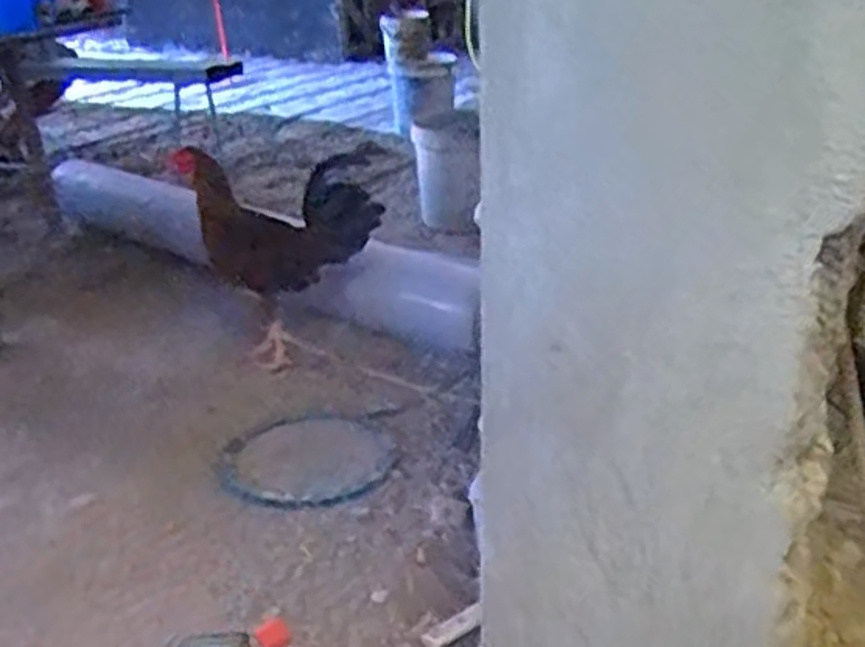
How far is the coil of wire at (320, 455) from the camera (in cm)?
158.8
